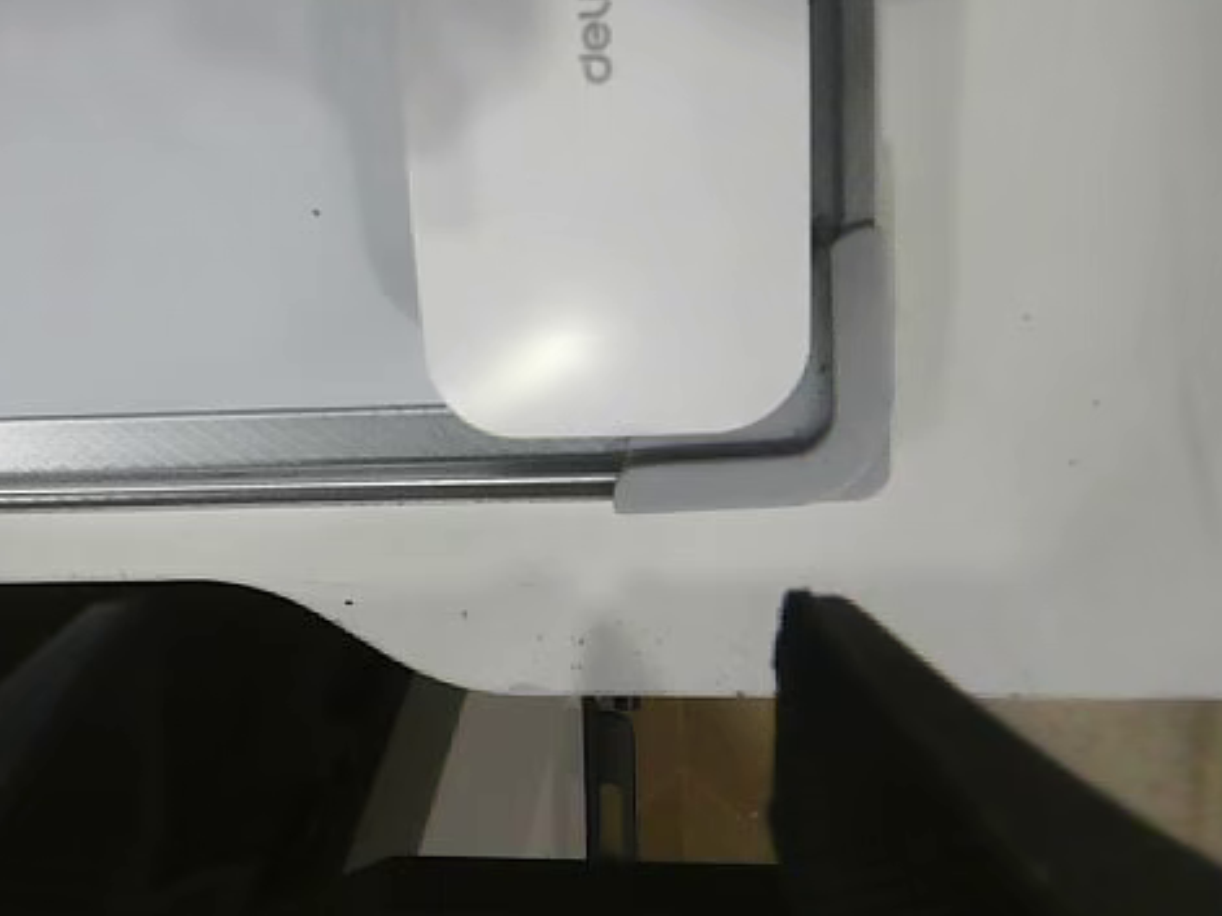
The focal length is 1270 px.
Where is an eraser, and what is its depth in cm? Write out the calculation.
Pixel: (608, 99)
Edges: (405, 140), (807, 134)
Apparent size = √((807 − 405)² + (140 − 134)²) = 402 px
Real size ≈ 6.1 cm
Distance from the camera = focal length × real size ÷ apparent size = 1270 × 6.1 ÷ 402 = 19.3 cm
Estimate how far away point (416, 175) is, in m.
0.201
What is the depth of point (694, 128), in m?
0.192
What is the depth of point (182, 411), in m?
0.248
